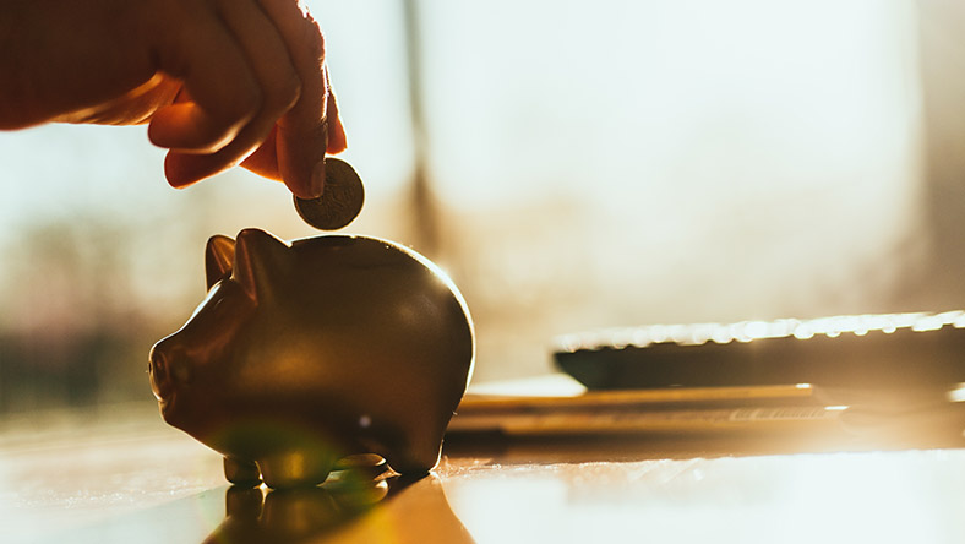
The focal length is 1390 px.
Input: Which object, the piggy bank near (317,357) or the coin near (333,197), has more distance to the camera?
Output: The coin.
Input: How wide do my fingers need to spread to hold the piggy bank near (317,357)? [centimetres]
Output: Approximately 7.6 centimetres.
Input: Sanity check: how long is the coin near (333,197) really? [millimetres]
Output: Approximately 25 millimetres.
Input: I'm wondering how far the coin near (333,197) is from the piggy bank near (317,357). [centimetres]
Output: Approximately 9.0 centimetres.
